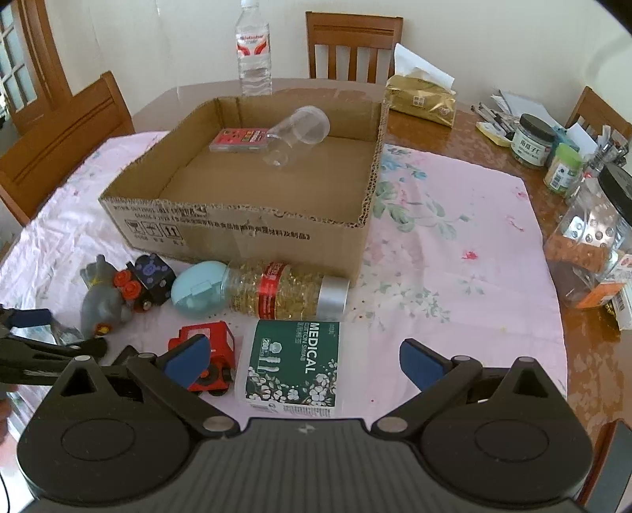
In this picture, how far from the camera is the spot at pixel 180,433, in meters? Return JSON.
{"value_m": 0.050}

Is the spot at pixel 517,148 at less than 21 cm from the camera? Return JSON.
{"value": false}

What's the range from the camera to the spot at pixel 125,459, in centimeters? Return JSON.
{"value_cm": 3.9}

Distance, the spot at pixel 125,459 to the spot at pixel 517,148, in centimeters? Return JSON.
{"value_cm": 56.6}

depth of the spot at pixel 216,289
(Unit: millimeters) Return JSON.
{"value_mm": 234}

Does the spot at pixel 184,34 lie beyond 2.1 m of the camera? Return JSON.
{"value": false}

